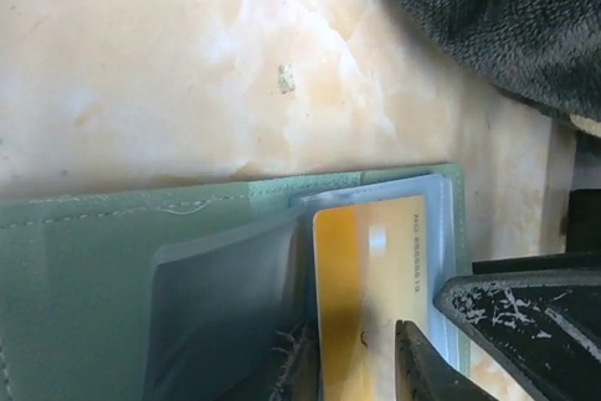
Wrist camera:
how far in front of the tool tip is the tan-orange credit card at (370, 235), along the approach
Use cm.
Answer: ~2.5 cm.
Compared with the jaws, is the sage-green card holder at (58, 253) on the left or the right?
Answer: Left.
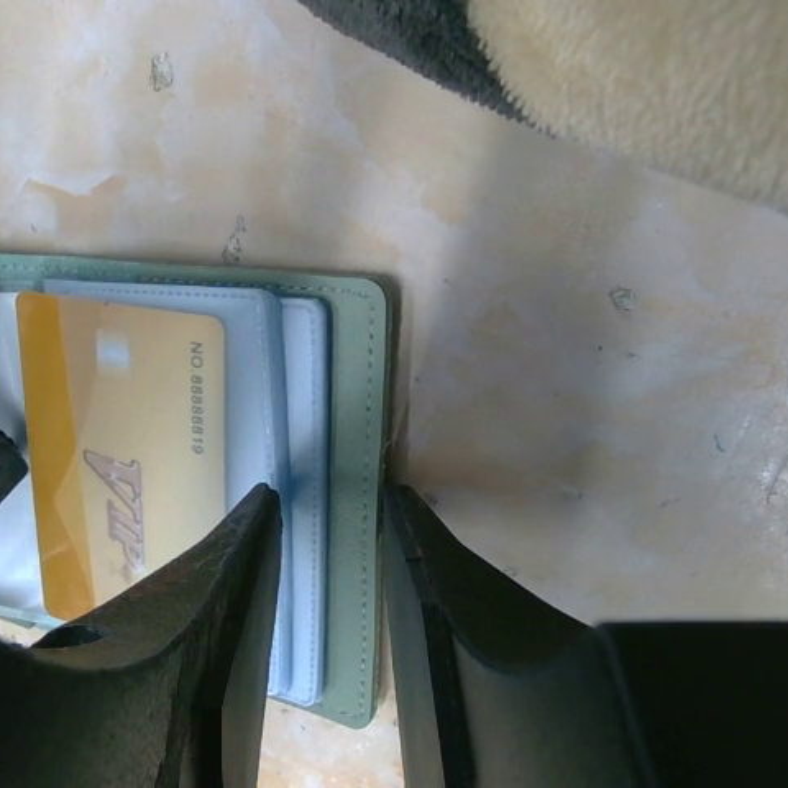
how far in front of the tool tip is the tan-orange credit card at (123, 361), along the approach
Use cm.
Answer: ~2.8 cm.
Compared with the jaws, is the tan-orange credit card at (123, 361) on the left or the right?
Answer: Left.
